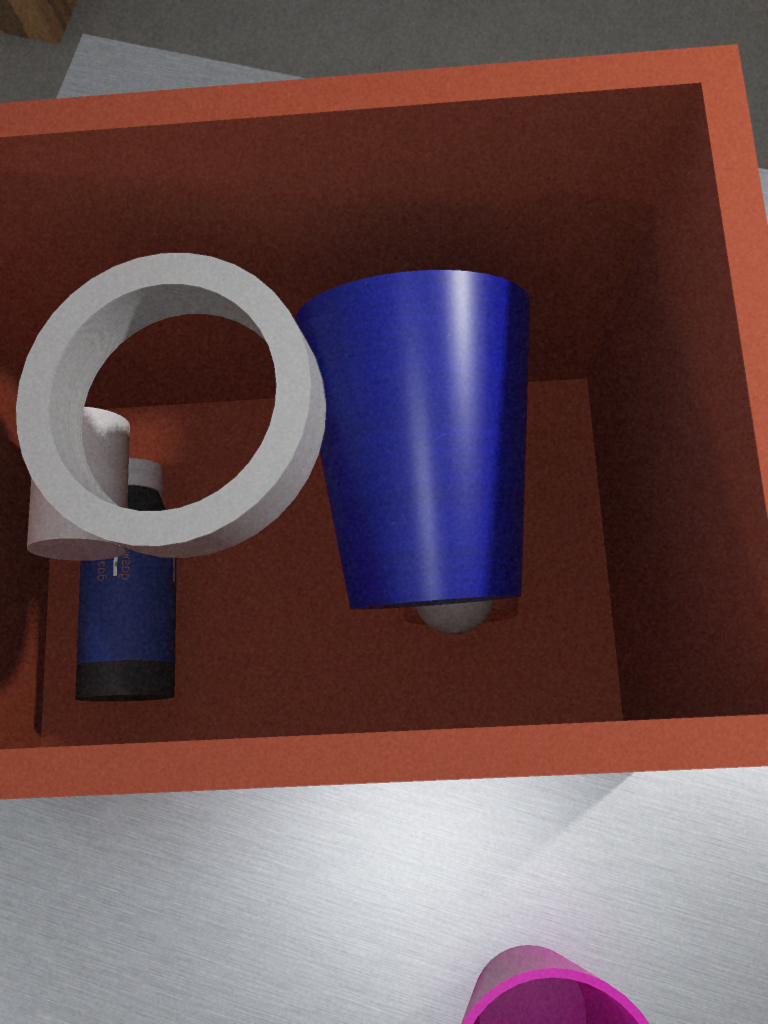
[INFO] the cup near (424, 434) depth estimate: 30 centimeters.
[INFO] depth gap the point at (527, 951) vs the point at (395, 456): 9 centimeters.
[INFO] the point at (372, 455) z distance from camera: 30 centimeters.
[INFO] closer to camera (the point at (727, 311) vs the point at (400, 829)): The point at (727, 311).
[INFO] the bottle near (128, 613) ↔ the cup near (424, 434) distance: 19 centimeters.
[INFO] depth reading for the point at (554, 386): 48 centimeters.
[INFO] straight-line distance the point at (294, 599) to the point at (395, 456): 17 centimeters.
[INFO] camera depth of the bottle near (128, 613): 42 centimeters.
